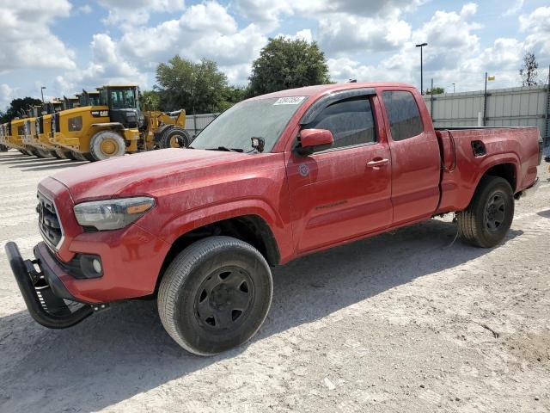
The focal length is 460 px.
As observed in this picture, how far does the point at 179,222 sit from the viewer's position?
9.60 feet

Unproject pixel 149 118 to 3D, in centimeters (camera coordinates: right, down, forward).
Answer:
(-555, -388, 2036)

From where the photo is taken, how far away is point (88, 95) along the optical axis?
19.4 metres

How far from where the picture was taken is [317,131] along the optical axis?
11.4 feet

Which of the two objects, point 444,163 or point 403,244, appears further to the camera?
point 403,244

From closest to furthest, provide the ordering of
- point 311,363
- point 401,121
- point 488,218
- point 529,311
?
point 311,363
point 529,311
point 401,121
point 488,218

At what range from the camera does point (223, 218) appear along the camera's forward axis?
312 cm

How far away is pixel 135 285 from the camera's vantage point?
2850mm

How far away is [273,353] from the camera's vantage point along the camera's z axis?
10.5 ft

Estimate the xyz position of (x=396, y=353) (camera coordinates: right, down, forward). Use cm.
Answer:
(82, 99, 311)

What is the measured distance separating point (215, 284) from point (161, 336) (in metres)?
0.74

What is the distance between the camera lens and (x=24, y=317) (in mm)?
3924

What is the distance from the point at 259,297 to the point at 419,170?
205cm

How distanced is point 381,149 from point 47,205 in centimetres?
272

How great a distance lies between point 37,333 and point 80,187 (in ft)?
4.75

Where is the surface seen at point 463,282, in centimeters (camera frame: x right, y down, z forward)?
(174, 70, 426)

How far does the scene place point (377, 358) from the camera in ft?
10.0

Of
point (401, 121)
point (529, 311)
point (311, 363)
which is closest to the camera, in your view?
point (311, 363)

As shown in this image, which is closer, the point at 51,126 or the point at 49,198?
the point at 49,198

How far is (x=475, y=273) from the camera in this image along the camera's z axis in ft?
14.7

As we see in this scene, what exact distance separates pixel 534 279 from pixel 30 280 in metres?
4.20

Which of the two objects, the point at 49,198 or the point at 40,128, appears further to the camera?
the point at 40,128

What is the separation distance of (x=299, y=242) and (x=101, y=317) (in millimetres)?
1794
